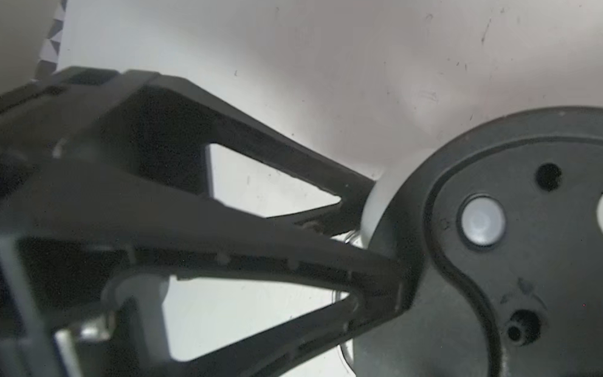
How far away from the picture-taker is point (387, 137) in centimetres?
18.0

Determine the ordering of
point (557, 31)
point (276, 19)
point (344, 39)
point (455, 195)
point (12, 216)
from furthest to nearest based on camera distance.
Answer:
point (276, 19) → point (344, 39) → point (557, 31) → point (455, 195) → point (12, 216)

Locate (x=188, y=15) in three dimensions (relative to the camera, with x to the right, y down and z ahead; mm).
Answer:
(-78, -119, 330)

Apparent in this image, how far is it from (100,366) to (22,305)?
0.020m

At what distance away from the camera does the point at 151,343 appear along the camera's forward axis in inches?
4.11

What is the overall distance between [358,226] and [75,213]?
0.091 meters

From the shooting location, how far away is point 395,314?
0.111 m

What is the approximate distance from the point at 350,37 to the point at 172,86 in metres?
0.098

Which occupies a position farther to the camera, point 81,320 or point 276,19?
point 276,19

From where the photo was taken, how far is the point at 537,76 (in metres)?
0.130

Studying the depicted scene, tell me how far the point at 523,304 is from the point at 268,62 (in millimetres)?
200

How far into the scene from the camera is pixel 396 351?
11.3 centimetres

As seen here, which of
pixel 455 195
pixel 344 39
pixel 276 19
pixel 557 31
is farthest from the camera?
pixel 276 19

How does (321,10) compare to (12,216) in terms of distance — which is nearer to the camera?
(12,216)

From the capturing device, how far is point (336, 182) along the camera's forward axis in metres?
0.147

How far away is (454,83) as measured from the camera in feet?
0.509

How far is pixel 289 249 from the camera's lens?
0.097 metres

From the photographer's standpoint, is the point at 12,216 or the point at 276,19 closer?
the point at 12,216

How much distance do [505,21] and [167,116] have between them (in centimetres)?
12.1

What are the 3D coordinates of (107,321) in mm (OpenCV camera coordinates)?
(-36, 24, 89)

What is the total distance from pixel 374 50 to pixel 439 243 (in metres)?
0.112

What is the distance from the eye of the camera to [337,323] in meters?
0.107

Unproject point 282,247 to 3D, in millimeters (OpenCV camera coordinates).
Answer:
(-3, 13, 96)
